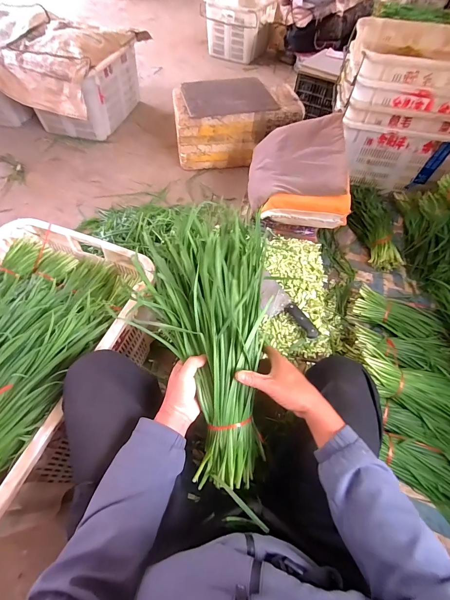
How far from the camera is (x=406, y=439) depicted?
32.84 inches

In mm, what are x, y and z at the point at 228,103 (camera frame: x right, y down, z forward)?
(16, -969, 1424)

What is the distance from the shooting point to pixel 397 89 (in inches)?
43.18

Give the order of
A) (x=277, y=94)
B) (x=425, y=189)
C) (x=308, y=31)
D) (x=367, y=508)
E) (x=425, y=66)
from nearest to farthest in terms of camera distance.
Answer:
(x=367, y=508) < (x=425, y=66) < (x=425, y=189) < (x=277, y=94) < (x=308, y=31)

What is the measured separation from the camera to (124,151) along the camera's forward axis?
174.6cm

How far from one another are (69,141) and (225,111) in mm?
1006

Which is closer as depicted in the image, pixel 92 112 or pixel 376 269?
pixel 376 269

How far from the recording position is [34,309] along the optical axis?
0.670m

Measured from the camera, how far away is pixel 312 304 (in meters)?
0.789

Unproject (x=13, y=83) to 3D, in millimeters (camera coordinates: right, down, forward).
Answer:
(-1097, -1122, 1502)

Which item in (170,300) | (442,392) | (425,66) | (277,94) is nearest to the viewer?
(170,300)

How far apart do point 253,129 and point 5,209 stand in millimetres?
1285

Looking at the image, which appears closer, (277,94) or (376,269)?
(376,269)

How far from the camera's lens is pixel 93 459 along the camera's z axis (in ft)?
1.531

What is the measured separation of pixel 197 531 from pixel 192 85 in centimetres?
183.0

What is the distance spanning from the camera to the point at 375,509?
362mm

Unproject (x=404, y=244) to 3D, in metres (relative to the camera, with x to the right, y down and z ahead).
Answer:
(0.825, -0.256, 1.331)

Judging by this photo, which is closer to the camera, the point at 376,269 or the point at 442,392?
the point at 442,392

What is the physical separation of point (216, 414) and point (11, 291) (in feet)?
1.872

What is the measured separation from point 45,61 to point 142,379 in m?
1.781

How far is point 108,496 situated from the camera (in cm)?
40.9

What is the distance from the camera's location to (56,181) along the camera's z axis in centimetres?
153.9

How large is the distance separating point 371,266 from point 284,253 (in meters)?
0.594
